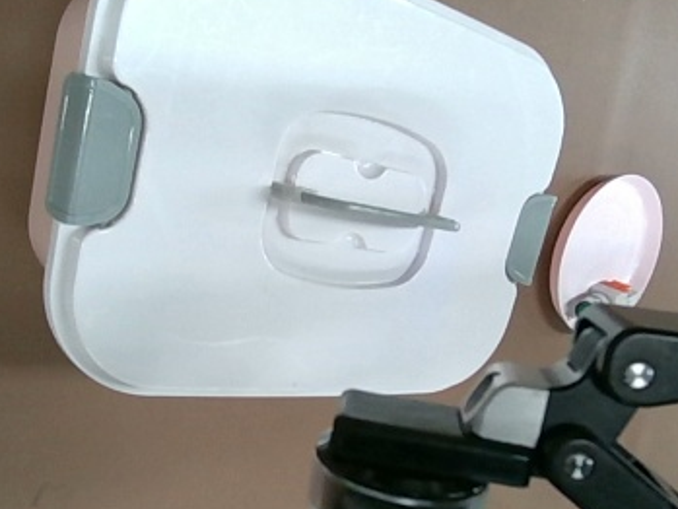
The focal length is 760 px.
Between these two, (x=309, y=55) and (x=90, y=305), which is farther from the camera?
(x=309, y=55)

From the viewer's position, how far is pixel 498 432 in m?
0.198

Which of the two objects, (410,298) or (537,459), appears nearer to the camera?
(537,459)

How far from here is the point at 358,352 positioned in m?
0.469

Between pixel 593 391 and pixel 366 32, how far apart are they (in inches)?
10.55

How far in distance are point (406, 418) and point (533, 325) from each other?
646 mm

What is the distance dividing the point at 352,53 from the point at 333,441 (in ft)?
0.845

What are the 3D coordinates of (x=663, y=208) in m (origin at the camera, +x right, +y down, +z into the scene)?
(0.391, -0.054, 0.913)

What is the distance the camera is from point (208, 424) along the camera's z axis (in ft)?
1.974

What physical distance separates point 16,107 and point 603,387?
0.395 m

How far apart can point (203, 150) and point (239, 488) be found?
14.48 inches

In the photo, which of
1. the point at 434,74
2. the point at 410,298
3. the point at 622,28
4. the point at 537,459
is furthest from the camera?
the point at 622,28

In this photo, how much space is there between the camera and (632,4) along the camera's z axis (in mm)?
777

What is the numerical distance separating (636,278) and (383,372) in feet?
1.705

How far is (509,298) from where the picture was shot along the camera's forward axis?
1.755ft

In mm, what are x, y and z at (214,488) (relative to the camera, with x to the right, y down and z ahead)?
(-105, 198, 622)

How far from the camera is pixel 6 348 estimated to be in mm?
492

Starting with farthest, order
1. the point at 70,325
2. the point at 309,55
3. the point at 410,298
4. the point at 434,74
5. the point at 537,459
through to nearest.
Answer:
1. the point at 410,298
2. the point at 434,74
3. the point at 309,55
4. the point at 70,325
5. the point at 537,459

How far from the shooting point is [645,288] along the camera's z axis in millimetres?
937

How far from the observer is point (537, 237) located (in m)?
0.534

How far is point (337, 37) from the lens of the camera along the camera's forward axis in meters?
0.400

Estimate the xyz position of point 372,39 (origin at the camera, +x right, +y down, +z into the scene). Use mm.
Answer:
(18, -114, 413)
